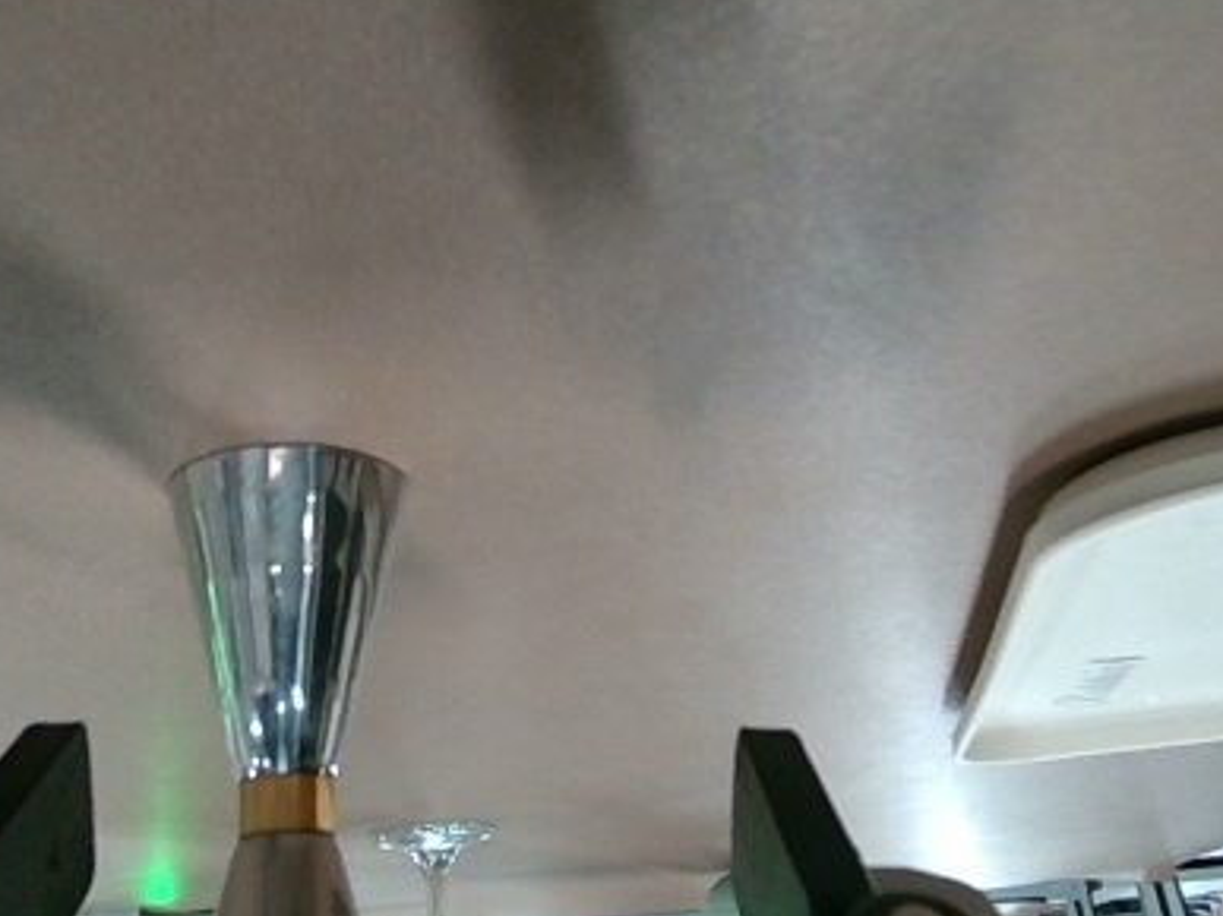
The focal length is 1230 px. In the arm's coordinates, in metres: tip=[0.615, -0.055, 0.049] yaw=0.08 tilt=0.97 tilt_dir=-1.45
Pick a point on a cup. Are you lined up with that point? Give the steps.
Cup: pixel (285, 604)
Going straight down, the gripper lands at: (391, 439)
Offset right in the picture ≈ -0.019 m
Offset up in the picture ≈ -0.016 m
Picture right, in the arm's axes = (cos(yaw), sin(yaw)) = (cos(0.08), sin(0.08)) = (0.997, 0.080)
Picture up, in the arm's axes = (-sin(yaw), cos(yaw)) = (-0.080, 0.997)
Move = offset right × picture right + offset up × picture up = -0.019 × (0.997, 0.080) + (-0.016) × (-0.080, 0.997) = (-0.018, -0.017) m
Target = tip + move = (0.615, -0.055) + (-0.018, -0.017) = (0.597, -0.072) m
Distance to move = √((-0.018)² + (-0.017)²) = 0.025 m
Lined up (within 0.02 m)? 0.025 ≥ 0.02, so no
